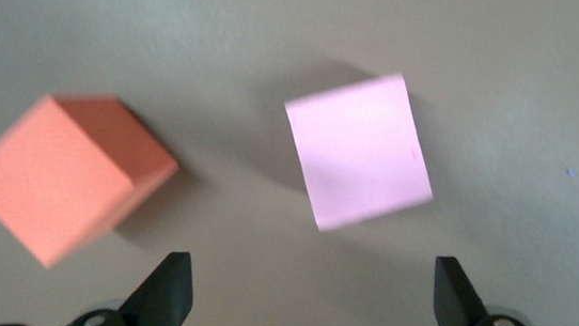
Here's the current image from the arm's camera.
### From the camera's view, to catch the loose pink cube located at [359, 150] before it topples sideways into the orange cube located at [69, 174], put the support on its left or right side?
Left.

### Turn the picture a quarter turn counterclockwise: would the orange cube located at [69, 174] be above or below the loose pink cube located at [359, 150]?
Below.

